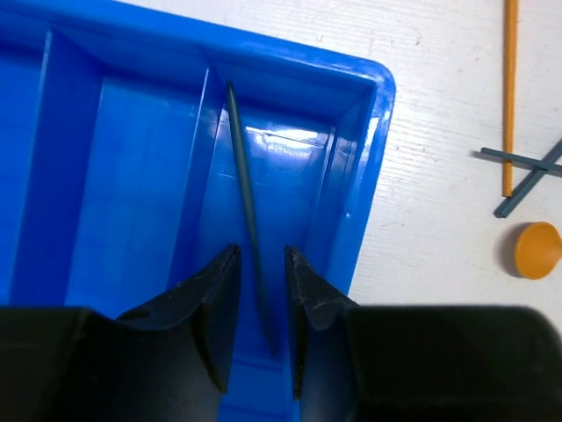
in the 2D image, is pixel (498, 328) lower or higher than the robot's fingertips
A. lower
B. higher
A.
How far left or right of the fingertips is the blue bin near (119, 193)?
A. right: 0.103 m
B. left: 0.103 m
B.
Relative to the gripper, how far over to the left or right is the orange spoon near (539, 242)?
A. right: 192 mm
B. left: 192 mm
A.
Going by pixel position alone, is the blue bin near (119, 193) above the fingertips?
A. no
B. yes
B.
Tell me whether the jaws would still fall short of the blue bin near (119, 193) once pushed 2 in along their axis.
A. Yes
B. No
A.
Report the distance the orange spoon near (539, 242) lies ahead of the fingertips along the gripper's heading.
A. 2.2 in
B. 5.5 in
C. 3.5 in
A.
